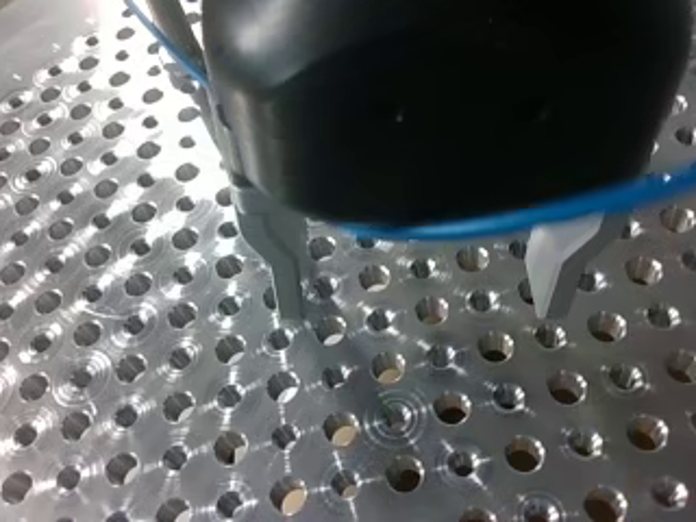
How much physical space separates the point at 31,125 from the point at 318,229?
129 mm

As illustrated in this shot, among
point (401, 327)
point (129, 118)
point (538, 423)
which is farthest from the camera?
point (129, 118)

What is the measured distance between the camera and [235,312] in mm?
191

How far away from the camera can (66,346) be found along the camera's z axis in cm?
19.4

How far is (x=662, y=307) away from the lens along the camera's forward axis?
0.17 metres

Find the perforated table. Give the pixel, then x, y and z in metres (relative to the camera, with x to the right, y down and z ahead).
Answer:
(66, 327), at (-0.083, 0.020, 0.198)

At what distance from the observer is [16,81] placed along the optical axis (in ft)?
0.89

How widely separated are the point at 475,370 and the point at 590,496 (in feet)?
0.13

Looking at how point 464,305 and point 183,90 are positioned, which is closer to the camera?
point 464,305

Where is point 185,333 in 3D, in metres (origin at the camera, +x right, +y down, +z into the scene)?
(-0.046, 0.021, 0.189)

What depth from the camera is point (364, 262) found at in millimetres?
191

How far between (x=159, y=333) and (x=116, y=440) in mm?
32

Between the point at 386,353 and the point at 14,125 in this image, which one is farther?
the point at 14,125

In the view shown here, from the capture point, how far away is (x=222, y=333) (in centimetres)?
18.7

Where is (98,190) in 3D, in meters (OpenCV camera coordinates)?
(-0.084, -0.024, 0.229)

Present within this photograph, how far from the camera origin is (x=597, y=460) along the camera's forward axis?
148 millimetres

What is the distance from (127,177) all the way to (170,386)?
0.08 m

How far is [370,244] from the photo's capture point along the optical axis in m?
0.20
